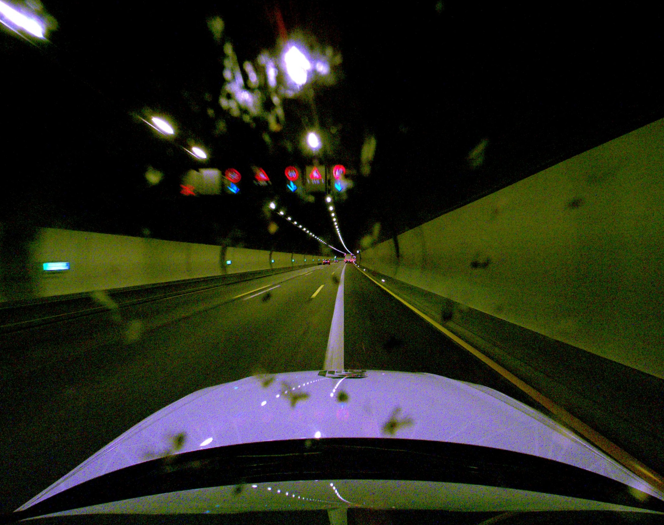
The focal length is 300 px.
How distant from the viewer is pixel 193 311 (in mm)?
9294

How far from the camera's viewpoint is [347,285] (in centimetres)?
1719

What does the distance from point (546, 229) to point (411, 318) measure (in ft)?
11.6

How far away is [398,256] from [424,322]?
1428cm

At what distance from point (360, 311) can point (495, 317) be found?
3.56 m

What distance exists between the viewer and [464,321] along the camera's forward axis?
656 cm

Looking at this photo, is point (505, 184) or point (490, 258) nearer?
point (505, 184)

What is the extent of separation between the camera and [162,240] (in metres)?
21.1

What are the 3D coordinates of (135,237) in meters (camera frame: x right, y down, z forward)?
(-11.94, -1.54, 18.33)

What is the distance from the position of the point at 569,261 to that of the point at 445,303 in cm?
422

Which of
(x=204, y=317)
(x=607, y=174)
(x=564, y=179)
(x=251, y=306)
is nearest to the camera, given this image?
(x=607, y=174)

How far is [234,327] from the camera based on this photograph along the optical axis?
6894 mm

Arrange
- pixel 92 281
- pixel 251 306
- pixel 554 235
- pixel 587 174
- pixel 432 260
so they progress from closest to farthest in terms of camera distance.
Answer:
pixel 587 174, pixel 554 235, pixel 251 306, pixel 432 260, pixel 92 281

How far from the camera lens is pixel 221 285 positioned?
18101 millimetres

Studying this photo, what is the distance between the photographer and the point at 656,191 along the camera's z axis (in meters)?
3.51

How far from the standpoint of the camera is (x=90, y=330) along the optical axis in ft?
23.5

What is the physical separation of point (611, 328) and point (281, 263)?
2248 inches

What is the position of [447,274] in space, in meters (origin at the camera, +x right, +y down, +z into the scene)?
(4.25, 0.41, 10.78)

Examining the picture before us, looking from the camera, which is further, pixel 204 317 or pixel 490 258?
pixel 204 317

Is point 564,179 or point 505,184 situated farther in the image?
point 505,184

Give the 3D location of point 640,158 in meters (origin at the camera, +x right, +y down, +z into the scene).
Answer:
(3.89, -1.29, 3.63)

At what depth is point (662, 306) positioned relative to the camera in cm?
343

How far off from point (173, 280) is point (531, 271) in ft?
75.0
